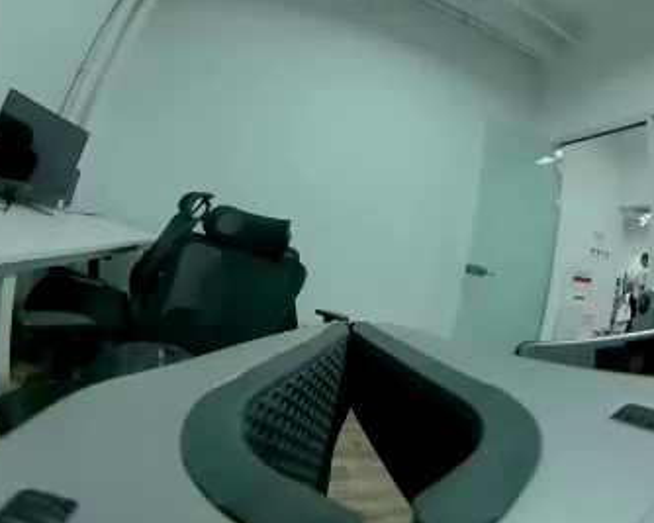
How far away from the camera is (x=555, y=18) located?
6.443ft

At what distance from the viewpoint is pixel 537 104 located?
261.3 centimetres

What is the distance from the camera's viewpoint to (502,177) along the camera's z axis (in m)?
2.495

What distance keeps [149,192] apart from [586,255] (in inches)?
172.97

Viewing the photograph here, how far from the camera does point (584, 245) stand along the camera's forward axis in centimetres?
279.9

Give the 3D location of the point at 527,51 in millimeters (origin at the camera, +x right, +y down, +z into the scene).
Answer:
(2397, -2342, 2432)

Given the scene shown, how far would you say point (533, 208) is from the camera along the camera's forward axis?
8.532ft

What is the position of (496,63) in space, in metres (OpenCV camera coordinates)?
(1.855, -2.054, 2.404)

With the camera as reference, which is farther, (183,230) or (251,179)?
(251,179)

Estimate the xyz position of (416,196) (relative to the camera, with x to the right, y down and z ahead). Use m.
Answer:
(0.740, -0.517, 2.335)

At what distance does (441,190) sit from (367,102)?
0.999 m

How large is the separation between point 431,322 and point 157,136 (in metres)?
2.589

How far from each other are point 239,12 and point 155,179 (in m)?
1.469

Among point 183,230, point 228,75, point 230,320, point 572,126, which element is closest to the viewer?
point 230,320

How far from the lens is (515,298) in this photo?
265.7 centimetres

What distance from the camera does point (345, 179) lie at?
2172 mm

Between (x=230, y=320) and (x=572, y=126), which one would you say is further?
(x=572, y=126)

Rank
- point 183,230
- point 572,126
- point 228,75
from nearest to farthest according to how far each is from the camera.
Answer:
point 183,230 → point 228,75 → point 572,126

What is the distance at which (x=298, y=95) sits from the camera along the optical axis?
198.6 centimetres

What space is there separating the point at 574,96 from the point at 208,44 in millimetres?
3639

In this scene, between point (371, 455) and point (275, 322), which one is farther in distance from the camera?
point (371, 455)

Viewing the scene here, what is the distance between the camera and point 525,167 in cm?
254.0

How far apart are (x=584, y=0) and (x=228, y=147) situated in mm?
3857
